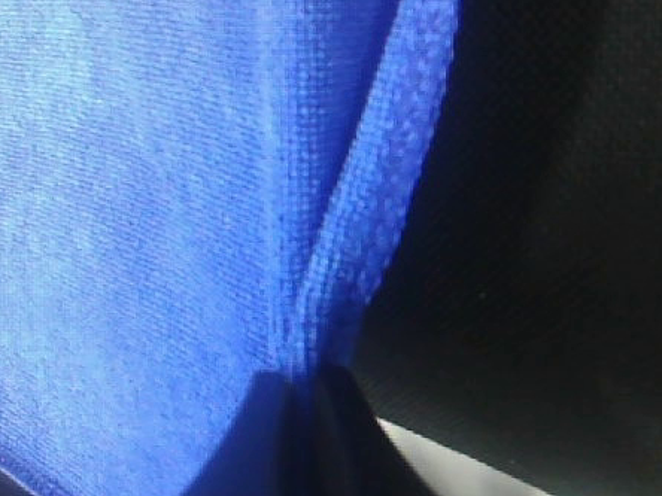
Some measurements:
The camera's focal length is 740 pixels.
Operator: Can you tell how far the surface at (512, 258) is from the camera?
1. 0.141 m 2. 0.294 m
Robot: 1.
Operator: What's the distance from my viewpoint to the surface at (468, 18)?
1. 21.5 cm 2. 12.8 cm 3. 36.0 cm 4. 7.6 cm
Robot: 2.
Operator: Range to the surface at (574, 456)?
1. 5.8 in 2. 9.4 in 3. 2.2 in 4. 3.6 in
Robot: 1.
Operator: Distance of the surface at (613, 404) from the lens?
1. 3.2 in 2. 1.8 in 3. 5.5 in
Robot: 3.
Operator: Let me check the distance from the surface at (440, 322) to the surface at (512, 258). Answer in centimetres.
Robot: 2.4 cm
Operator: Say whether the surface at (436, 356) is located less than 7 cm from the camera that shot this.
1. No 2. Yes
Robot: 1.
